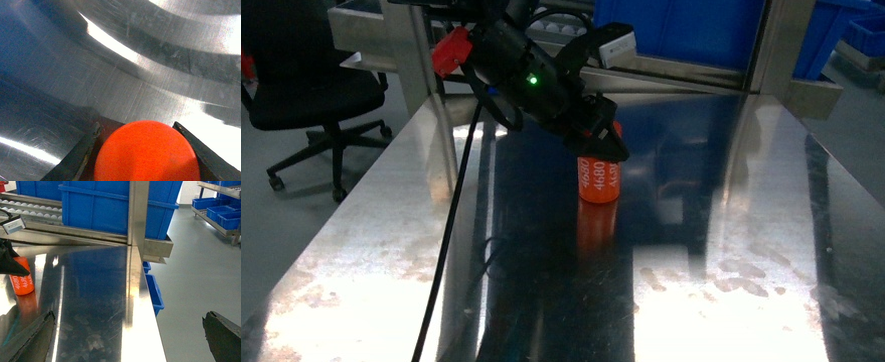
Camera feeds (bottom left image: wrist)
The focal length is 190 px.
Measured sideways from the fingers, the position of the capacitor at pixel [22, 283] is 223 millimeters left.
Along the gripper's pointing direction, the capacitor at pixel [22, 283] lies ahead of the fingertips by 283 millimeters.
